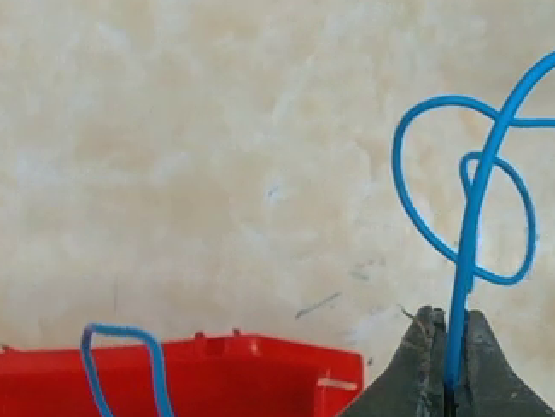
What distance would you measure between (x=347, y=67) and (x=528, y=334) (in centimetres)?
18.0

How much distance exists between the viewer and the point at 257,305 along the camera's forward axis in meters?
0.38

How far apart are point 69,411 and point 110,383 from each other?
0.123 feet

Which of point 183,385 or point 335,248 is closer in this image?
point 183,385

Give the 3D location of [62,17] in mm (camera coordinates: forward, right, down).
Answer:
(456, -117, -106)

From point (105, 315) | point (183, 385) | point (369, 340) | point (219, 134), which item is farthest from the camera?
point (219, 134)

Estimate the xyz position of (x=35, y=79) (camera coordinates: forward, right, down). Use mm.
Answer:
(444, -128, -70)

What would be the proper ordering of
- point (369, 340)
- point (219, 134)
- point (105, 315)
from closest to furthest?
point (369, 340) < point (105, 315) < point (219, 134)

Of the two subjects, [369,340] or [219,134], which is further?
[219,134]

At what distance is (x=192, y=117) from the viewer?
0.42 m

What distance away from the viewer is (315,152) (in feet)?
1.34

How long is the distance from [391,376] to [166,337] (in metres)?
0.29

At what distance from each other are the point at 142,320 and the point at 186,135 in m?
0.10

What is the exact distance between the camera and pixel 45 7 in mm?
460

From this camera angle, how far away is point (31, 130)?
433mm

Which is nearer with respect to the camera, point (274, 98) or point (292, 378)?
point (292, 378)

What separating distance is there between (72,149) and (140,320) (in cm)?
10.2

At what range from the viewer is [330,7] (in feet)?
1.44

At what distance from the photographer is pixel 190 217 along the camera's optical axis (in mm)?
405

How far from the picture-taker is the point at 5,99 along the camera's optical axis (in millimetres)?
441

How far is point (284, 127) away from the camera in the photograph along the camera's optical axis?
0.41 metres

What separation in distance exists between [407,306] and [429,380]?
276 mm

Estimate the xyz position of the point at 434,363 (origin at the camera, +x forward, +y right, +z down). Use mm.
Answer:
(108, 23, 23)
